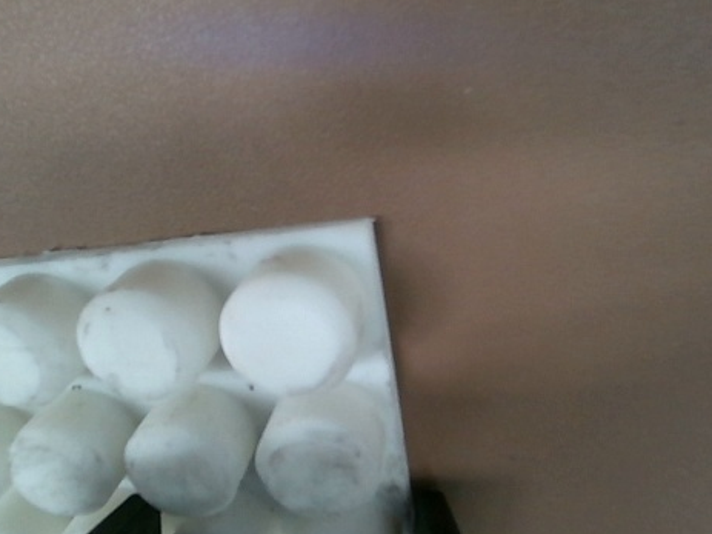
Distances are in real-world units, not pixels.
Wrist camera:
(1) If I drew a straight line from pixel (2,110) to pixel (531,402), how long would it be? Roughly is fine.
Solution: 0.13 m
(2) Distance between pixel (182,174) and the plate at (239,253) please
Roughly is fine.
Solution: 0.02 m
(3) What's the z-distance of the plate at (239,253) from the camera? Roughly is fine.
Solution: 0.12 m
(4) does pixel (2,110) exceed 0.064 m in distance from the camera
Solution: yes
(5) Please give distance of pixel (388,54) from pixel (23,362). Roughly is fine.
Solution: 0.10 m
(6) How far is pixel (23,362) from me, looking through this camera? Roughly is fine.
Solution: 0.12 m
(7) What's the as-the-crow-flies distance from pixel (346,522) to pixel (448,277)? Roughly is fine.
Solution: 0.06 m
